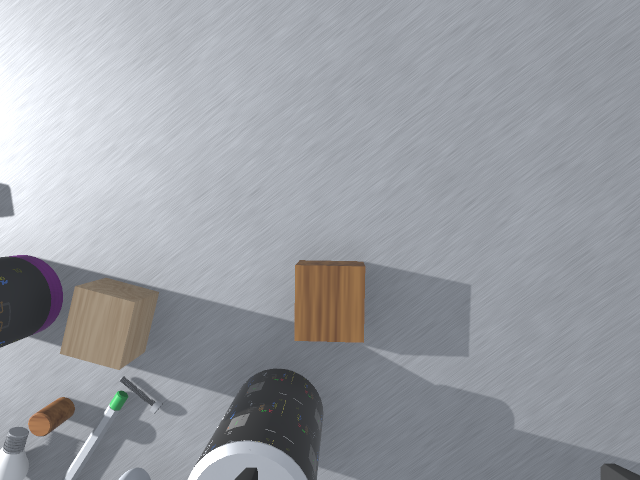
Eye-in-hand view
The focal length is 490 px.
please estimate depth for the pencil at (96, 436)
[cm] Number only.

36.1

please estimate depth for the point at (494, 469)
[cm] Number only.

35.6

please estimate depth for the cylinder at (51, 416)
[cm] Number only.

34.1

please estimate depth for the can at (267, 431)
[cm] Number only.

25.5

please estimate depth for the block at (329, 301)
[cm] Number only.

32.1

please estimate depth for the point at (198, 174)
[cm] Number only.

35.4

The bulb at (14, 455) is how far from the camera? [cm] Number only.

35.3

How far is the bulb at (14, 455) from the pencil at (96, 436)? [cm] Number only.

5.8

